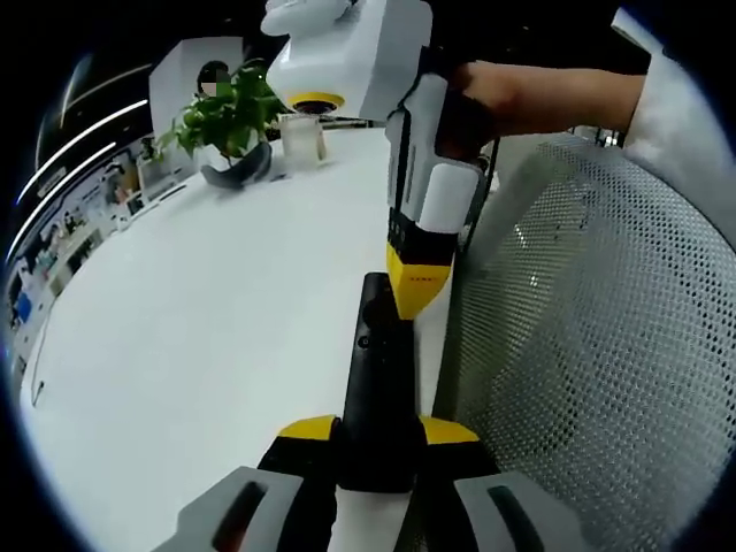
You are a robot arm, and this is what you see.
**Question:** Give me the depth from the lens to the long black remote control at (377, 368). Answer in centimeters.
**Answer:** 13.0 centimeters.

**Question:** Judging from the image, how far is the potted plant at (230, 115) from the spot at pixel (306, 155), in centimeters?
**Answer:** 22.3 centimeters.

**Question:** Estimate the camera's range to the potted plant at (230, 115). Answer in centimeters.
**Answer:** 35.5 centimeters.

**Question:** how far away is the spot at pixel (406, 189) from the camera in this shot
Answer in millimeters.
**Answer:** 102 millimeters.

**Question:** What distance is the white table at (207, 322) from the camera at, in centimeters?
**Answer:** 17.8 centimeters.

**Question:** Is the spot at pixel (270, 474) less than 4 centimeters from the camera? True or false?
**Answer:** False.

